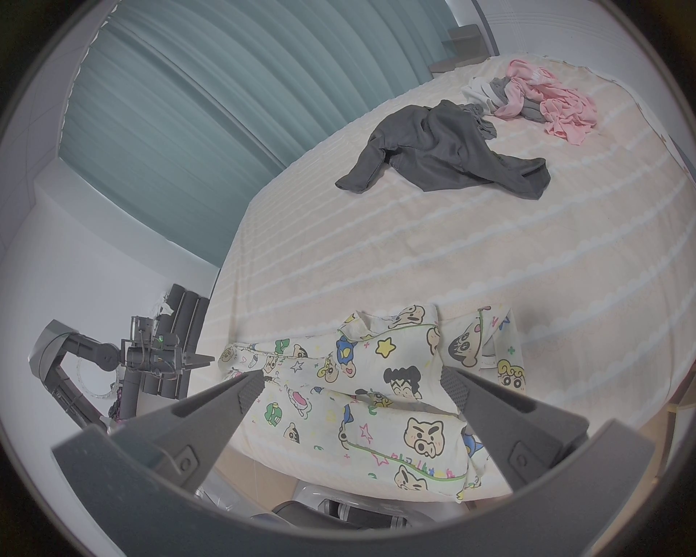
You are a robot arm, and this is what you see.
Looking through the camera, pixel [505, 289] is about 19.6 cm away.
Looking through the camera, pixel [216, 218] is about 166.7 cm away.
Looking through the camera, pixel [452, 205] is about 29.5 cm away.
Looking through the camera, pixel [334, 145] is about 82.5 cm away.
